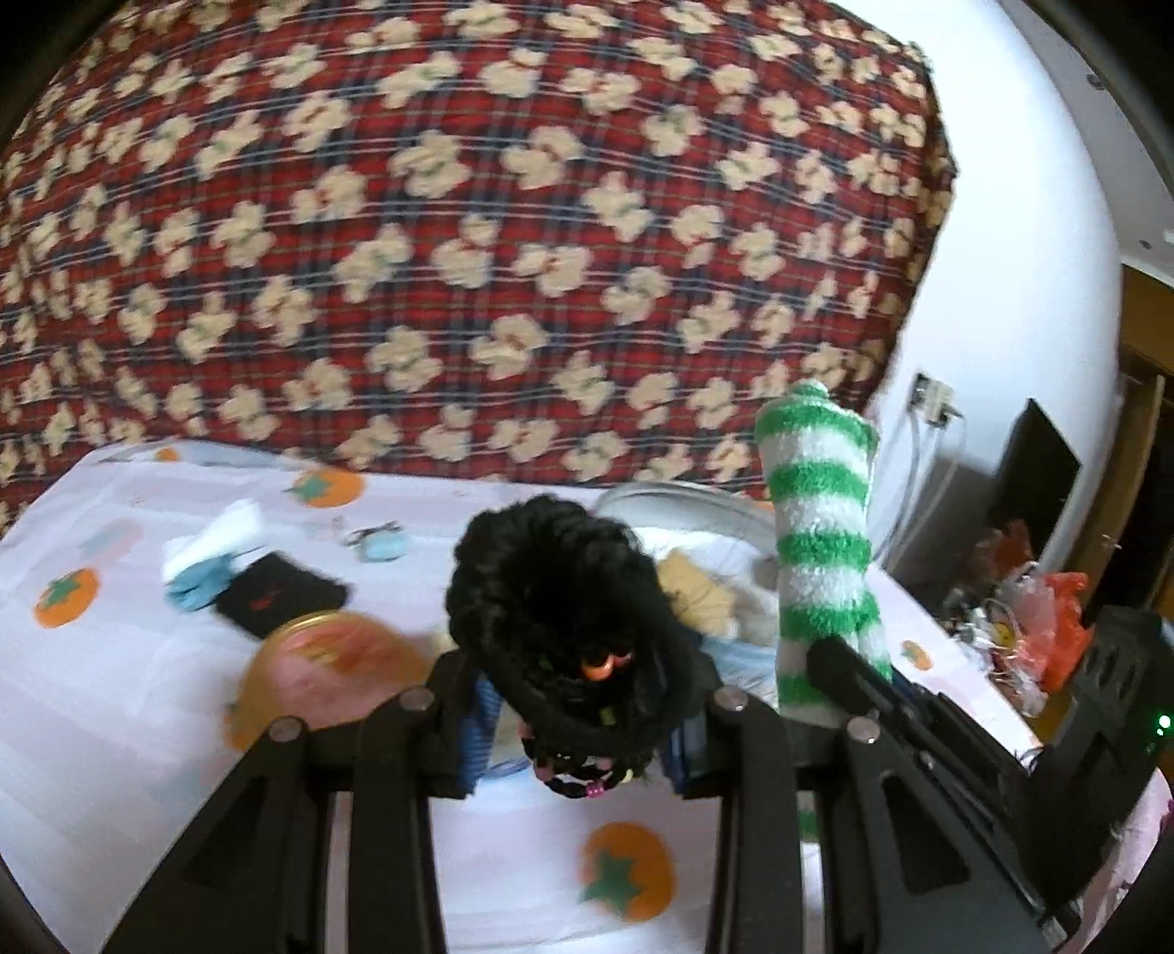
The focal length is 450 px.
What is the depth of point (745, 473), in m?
0.652
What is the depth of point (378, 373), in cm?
42.9
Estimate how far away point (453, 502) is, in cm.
49.0
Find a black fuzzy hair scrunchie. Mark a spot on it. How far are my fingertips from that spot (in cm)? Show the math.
Where the fingertips would meet: at (573, 619), depth ≈ 13.1 cm
Black fuzzy hair scrunchie: at (552, 588), depth ≈ 8.5 cm
Forward = object depth - fingertip depth = 8.5 - 13.1 = -4.6 cm
Right of the fingertips ≈ -0.4 cm
Down from the fingertips ≈ -1.8 cm
Distance = √(forward² + right² + down²) = √((-4.6)² + (-0.4)² + (-1.8)²) = 5.0 cm
